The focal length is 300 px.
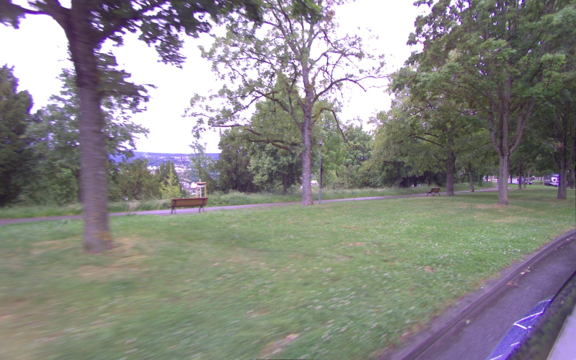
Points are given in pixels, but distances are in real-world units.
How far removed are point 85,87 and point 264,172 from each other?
19.8 m

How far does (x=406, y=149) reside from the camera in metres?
23.9

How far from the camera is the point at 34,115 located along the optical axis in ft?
54.3

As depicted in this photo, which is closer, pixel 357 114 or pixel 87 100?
pixel 87 100

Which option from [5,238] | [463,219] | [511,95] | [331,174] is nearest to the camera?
[5,238]

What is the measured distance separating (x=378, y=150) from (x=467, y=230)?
60.6 ft

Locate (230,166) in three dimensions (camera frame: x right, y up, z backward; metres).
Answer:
(-5.47, 1.03, -30.40)

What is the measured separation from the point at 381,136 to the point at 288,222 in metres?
23.5

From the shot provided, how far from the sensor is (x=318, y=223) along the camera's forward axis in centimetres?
834

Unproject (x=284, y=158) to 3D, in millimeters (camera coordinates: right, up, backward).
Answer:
(21, 1324, -22988)

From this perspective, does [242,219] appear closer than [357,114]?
Yes

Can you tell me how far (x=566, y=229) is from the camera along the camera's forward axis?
7.88 metres

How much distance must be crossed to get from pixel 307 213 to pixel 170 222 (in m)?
4.66

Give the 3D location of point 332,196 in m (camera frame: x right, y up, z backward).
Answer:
(4.19, -1.62, -25.66)

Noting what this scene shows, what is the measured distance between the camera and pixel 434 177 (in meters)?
49.3

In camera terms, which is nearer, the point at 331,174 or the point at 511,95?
the point at 511,95

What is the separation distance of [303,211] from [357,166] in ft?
165

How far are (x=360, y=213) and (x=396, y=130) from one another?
54.2ft

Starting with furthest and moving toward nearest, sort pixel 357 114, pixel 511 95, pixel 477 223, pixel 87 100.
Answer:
1. pixel 357 114
2. pixel 511 95
3. pixel 477 223
4. pixel 87 100

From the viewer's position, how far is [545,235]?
6855 millimetres

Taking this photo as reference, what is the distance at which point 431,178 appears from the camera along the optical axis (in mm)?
42553

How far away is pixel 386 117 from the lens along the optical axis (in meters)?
23.7

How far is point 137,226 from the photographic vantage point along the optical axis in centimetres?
756
